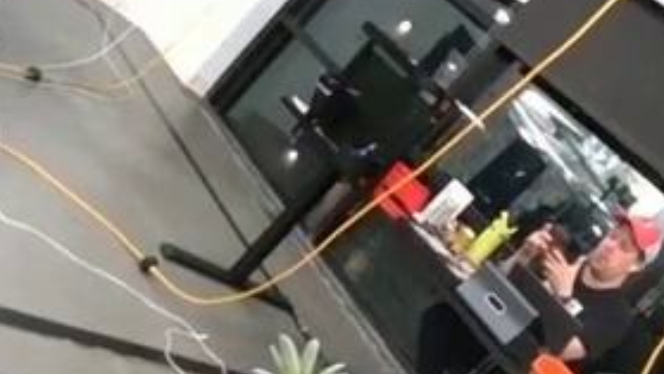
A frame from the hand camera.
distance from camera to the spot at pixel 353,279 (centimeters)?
320.2 cm
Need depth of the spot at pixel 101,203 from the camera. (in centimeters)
269.5 cm
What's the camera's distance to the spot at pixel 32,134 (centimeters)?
276.0 cm
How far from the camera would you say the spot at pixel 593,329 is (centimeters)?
248.6 cm
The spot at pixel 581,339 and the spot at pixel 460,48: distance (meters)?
1.394 m
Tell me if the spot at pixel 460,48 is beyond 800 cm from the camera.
Nope
